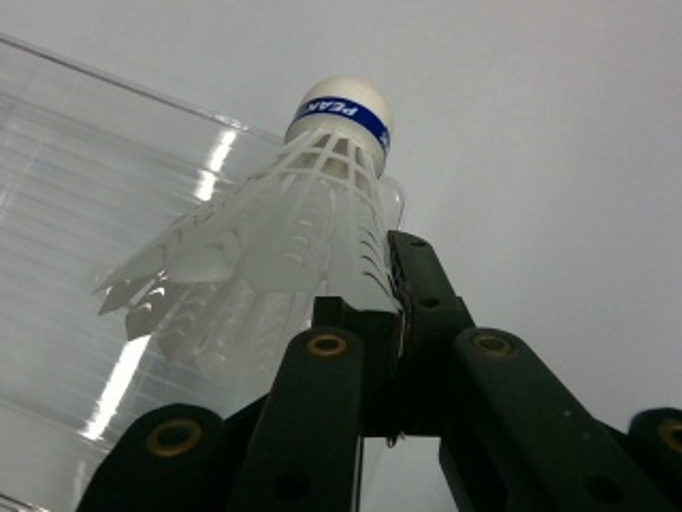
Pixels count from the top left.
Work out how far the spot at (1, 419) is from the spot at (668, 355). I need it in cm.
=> Looks like 35.0 centimetres.
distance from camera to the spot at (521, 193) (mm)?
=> It's about 263 millimetres away.
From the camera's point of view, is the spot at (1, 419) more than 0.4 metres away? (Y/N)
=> N.
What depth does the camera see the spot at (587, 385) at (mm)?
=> 244 millimetres or so.
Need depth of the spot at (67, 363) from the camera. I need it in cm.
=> Depth: 23.7 centimetres.
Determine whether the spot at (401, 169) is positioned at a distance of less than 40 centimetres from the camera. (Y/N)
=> Y.
